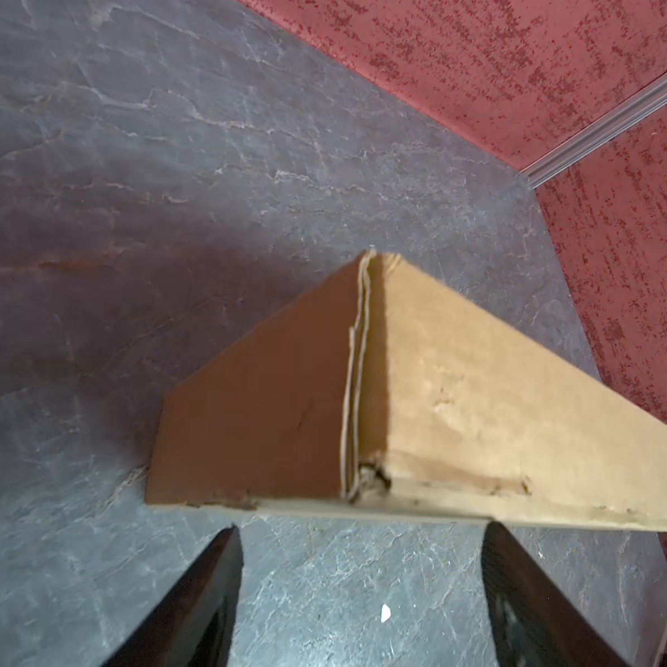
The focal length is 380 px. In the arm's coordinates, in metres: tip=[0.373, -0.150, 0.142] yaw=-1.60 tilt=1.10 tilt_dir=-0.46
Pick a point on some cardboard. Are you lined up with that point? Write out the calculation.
Cardboard: pixel (382, 404)
Where the gripper would land if it went straight down: (185, 545)
Offset right in the picture ≈ -0.020 m, after correcting for the viewing angle (in raw pixels, the point is right of the landing spot)
Offset up in the picture ≈ 0.023 m
Picture right, in the arm's axes = (cos(yaw), sin(yaw)) = (cos(-1.60), sin(-1.60)) = (-0.029, -1.000)
Picture up, in the arm's axes = (-sin(yaw), cos(yaw)) = (1.000, -0.029)
Move = offset right × picture right + offset up × picture up = -0.020 × (-0.029, -1.000) + 0.023 × (1.000, -0.029) = (0.024, 0.019) m
Target = tip + move = (0.373, -0.150) + (0.024, 0.019) = (0.397, -0.131) m
Distance to move = √(0.024² + 0.019²) = 0.031 m
Lined up (within 0.02 m)? 0.031 ≥ 0.02, so no
